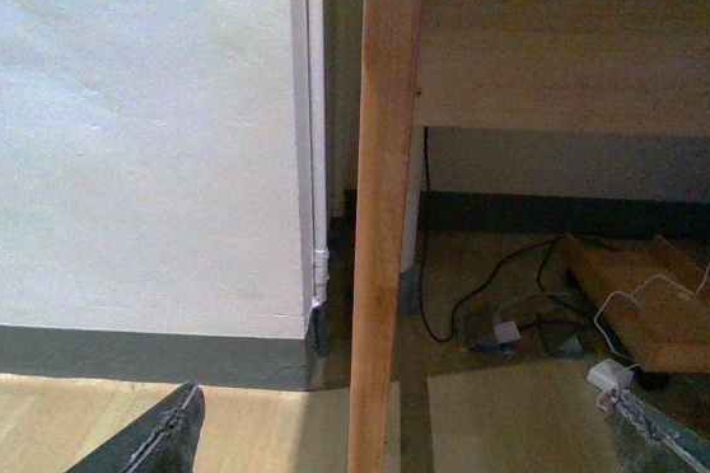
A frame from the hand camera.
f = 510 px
Are my finger tips less than 60 centimetres off from the desk leg at (389,5)? Answer yes or no.
yes
